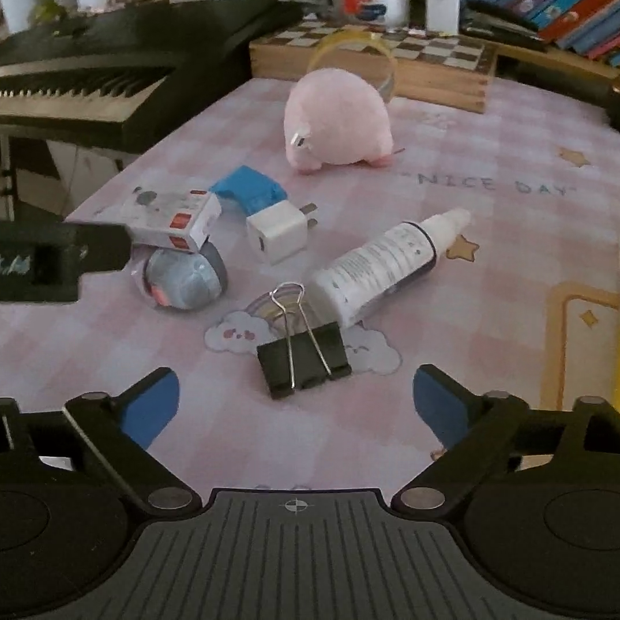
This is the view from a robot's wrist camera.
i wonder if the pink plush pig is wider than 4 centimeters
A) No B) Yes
B
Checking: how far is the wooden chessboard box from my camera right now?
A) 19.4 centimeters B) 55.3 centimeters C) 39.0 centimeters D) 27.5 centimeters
C
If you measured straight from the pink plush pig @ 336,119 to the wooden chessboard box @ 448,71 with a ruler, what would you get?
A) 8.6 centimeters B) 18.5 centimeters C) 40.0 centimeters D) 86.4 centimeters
B
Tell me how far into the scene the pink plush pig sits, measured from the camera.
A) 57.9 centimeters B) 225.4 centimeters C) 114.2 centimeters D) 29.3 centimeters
D
